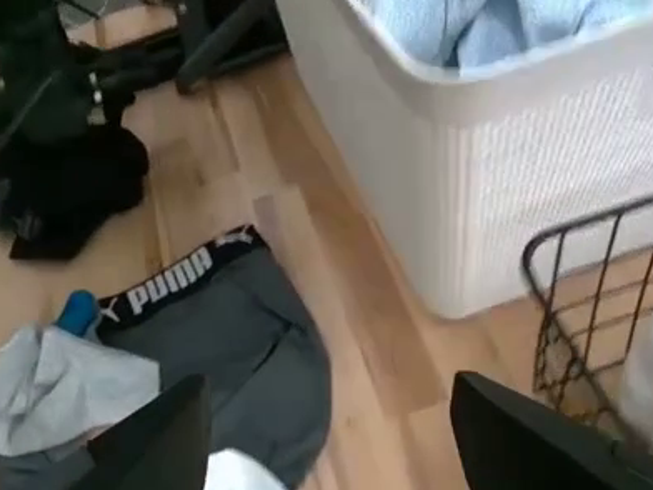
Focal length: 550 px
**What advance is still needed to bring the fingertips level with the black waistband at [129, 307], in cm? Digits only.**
31.1

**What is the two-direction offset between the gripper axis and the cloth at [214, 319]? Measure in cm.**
left by 6.9; down by 10.0

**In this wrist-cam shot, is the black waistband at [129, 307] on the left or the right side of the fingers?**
left

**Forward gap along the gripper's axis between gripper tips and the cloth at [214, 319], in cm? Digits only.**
28.5

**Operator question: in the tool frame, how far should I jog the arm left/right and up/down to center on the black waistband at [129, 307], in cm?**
left by 14.0; down by 10.1

